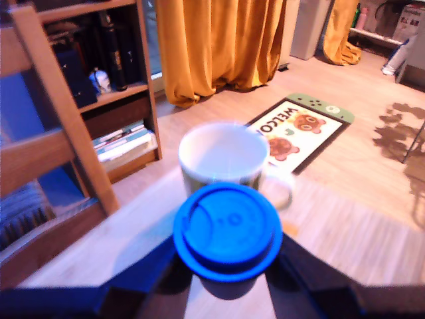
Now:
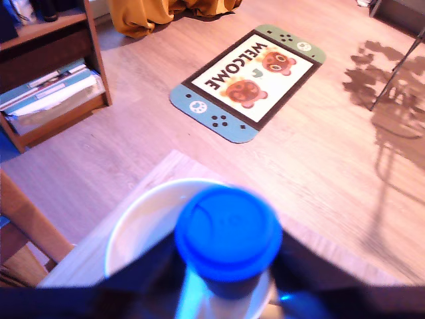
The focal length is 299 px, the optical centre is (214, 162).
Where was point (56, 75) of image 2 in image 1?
[120, 132]
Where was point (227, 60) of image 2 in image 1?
[261, 122]
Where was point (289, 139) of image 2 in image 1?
[322, 187]
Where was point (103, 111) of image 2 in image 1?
[154, 164]
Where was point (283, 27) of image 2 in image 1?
[312, 94]
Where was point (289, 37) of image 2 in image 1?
[318, 102]
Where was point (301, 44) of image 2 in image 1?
[329, 108]
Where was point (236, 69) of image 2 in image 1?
[269, 129]
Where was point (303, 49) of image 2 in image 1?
[332, 111]
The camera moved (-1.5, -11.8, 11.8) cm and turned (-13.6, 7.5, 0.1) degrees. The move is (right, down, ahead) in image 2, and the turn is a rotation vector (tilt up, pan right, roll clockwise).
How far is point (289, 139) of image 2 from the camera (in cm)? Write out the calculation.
Match in image 1: (322, 187)
Lens distortion: small
With the camera's turn undone = (322, 187) rotated by (13.6, -7.5, -0.1) degrees = (280, 116)
Shift in y = 116 - 139 = -23 px
Pixels from centre = 116 - 162 = -46 px
Depth = (focal length * move down - pixels from centre * move ahead) / shift = (299 * (-11.8) - (-46) * 11.8) / (-23) = (-3528.2 - (-542.8)) / (-23) = -2985.4 / (-23) = 129.8 cm
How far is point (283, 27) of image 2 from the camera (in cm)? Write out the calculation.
Match in image 1: (312, 94)
Lens distortion: small
With the camera's turn undone = (312, 94) rotated by (13.6, -7.5, -0.1) degrees = (276, 17)
Shift in y = 17 - 27 = -10 px
Pixels from centre = 17 - 162 = -145 px
Depth = (focal length * move down - pixels from centre * move ahead) / shift = (299 * (-11.8) - (-145) * 11.8) / (-10) = (-3528.2 - (-1711)) / (-10) = -1817.2 / (-10) = 181.7 cm
